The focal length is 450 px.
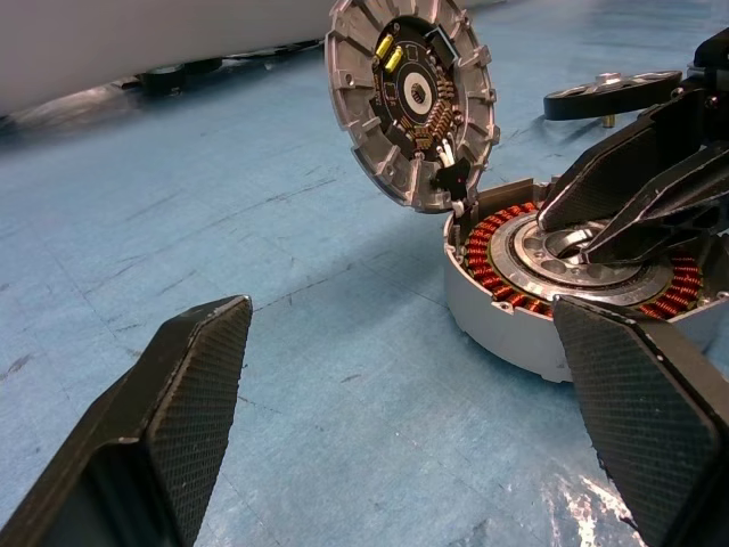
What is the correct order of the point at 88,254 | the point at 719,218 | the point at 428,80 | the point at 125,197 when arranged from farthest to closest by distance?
the point at 125,197 > the point at 88,254 > the point at 428,80 > the point at 719,218

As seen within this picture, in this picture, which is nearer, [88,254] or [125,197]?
[88,254]

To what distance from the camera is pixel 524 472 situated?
0.127 meters

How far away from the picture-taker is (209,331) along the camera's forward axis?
0.266ft

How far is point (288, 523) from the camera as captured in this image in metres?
0.122

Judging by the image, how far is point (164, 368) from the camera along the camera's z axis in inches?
2.76

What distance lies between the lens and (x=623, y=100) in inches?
11.26

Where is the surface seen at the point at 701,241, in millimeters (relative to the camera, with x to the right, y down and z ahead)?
(115, -12, 151)

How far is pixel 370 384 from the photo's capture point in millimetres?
157

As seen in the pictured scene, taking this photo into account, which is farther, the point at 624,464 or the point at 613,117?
the point at 613,117

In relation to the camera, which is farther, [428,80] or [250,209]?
[250,209]

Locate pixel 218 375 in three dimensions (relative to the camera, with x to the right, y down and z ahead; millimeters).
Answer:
(-27, 18, 84)

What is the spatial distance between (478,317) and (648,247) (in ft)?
0.199

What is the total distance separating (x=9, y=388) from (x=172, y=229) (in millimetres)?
114

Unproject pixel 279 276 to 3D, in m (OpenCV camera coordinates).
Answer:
(-0.040, 0.000, 0.212)

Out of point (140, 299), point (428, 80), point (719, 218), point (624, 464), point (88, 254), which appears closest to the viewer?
point (624, 464)

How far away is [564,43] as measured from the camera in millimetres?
520

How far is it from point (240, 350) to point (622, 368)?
75 mm

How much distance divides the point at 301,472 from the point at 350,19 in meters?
0.143

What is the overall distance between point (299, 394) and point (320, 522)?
0.044 m

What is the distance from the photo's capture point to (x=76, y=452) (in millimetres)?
57

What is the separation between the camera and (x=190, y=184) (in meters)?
0.306

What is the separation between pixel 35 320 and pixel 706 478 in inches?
9.61
